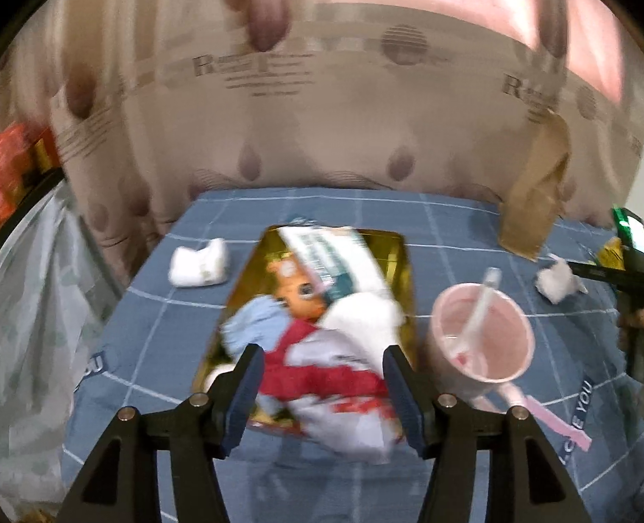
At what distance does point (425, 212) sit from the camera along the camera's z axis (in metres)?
0.42

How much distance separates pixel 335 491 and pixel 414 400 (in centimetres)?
15.7

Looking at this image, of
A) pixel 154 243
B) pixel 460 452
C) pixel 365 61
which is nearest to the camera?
pixel 460 452

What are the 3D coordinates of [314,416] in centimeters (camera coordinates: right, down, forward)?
(-0.4, 9.4, 13.8)

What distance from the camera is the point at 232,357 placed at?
22.2 cm

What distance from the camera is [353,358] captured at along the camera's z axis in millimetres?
164

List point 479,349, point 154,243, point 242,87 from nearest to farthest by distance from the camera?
point 479,349 < point 242,87 < point 154,243

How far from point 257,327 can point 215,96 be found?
0.41 meters

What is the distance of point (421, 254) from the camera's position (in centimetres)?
34.9

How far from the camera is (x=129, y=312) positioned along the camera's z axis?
276 mm

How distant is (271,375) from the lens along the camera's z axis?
153mm

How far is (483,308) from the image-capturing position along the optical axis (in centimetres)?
19.9

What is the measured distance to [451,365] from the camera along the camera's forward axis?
0.15 m

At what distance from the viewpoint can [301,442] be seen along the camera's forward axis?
18.1cm

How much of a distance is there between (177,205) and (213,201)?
0.416 feet

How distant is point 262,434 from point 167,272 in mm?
266

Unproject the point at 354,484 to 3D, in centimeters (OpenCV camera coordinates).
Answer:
(2.6, 17.8, 15.1)

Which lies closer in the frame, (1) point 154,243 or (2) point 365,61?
(2) point 365,61

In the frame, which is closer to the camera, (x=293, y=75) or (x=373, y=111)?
(x=293, y=75)

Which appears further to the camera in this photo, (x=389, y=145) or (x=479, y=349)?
(x=389, y=145)

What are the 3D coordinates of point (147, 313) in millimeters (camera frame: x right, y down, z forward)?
(-229, 65, 280)

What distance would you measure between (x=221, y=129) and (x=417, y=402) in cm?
50.6

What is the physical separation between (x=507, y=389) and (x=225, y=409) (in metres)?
0.19
